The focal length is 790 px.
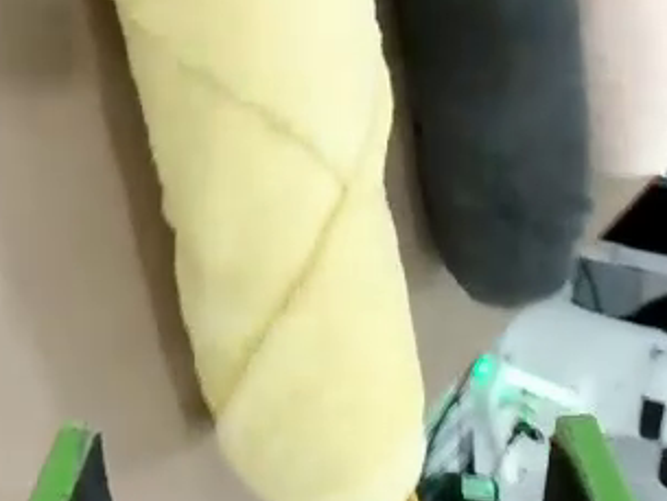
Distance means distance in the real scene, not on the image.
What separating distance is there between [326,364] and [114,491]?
98mm

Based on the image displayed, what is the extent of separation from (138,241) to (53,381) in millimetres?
56

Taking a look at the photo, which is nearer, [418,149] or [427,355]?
[418,149]

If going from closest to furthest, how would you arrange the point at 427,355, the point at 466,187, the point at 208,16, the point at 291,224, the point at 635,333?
the point at 208,16, the point at 291,224, the point at 466,187, the point at 427,355, the point at 635,333

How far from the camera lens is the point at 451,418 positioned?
75.8cm

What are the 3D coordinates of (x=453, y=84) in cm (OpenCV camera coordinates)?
(5.2, -7.1, 33.4)

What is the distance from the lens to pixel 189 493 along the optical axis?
0.993 feet

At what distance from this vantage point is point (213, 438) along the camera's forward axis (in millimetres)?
308

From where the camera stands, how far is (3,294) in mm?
227

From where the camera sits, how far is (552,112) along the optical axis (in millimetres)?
336

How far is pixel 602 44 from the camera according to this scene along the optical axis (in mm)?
467

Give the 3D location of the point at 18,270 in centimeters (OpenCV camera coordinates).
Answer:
(-9.6, 0.7, 23.0)

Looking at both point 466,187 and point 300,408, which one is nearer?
point 300,408

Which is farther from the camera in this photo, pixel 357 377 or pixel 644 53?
pixel 644 53

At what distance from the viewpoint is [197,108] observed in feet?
0.689

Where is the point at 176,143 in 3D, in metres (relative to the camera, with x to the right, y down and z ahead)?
(-0.045, -0.030, 0.220)

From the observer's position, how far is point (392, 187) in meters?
0.372

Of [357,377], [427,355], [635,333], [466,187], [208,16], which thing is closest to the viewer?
[208,16]

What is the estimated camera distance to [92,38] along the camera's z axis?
0.235m

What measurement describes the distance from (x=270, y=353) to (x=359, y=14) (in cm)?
10.4

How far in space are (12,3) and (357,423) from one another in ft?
0.557

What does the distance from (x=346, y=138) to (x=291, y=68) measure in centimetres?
2.9

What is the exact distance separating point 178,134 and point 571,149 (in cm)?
20.1
